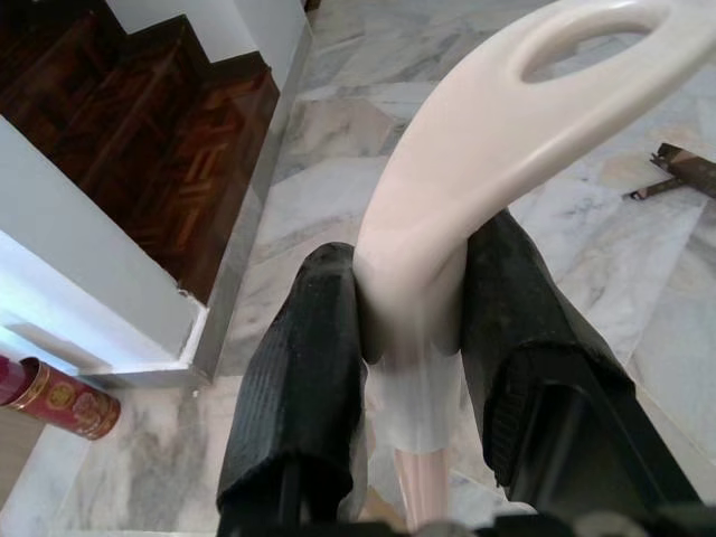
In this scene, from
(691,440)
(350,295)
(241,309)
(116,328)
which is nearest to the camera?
(350,295)

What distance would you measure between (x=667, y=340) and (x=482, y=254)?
2.922 ft

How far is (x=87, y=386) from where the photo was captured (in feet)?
3.200

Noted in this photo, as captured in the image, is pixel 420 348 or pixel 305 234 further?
pixel 305 234

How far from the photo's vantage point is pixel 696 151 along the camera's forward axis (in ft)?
3.247

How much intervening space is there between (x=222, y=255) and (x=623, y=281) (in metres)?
0.873

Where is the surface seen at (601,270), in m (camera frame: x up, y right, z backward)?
(-0.015, 0.476, -0.890)

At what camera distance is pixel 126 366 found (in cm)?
97.9

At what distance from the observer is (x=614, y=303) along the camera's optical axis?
33.29 inches

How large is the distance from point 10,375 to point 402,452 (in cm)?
99.6

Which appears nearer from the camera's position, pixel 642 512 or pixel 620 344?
pixel 642 512

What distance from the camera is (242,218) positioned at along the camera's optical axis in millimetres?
1198

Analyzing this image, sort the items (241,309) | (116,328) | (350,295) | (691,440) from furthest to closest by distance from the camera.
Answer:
(241,309) > (116,328) > (691,440) > (350,295)

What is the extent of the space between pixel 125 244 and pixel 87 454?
19.95 inches

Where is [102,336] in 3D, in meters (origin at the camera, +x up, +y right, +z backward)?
(-0.145, -0.508, -0.881)

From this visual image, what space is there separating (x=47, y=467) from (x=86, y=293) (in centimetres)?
51.9

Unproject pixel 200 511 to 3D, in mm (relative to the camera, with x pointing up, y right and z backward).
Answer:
(-466, -299, -838)

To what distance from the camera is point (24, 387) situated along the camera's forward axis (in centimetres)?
85.4

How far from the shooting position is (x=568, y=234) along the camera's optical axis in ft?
3.143

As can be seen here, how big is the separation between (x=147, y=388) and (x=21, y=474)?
0.327 meters

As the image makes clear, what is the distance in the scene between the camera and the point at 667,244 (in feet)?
2.893

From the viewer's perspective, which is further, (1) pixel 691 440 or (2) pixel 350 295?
(1) pixel 691 440

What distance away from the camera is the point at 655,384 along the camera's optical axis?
2.465 feet
